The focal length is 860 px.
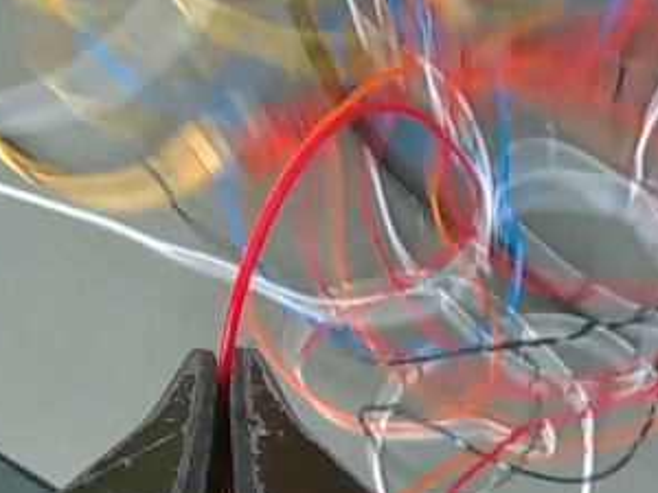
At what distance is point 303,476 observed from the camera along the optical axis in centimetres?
9.0

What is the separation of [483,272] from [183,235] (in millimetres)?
122

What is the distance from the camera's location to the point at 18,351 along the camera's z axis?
0.38 m

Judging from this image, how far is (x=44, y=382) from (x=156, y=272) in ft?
0.26

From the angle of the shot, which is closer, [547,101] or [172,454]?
[172,454]

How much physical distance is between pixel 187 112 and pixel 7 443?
0.587 feet

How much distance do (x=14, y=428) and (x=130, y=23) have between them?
192 millimetres

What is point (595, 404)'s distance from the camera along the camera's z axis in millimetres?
317

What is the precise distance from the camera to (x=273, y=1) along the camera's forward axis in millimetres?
328

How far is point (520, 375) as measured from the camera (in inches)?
12.69

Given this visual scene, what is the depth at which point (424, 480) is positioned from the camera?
0.34 metres

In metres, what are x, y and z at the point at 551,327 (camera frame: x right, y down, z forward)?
(0.079, 0.029, 0.317)

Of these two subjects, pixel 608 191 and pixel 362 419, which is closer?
pixel 608 191

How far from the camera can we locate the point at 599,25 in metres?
0.30

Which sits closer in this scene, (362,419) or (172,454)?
(172,454)

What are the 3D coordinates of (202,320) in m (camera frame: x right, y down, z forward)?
(-0.053, 0.031, 0.356)

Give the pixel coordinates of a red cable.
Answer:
(268,213)

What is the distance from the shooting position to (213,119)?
342mm
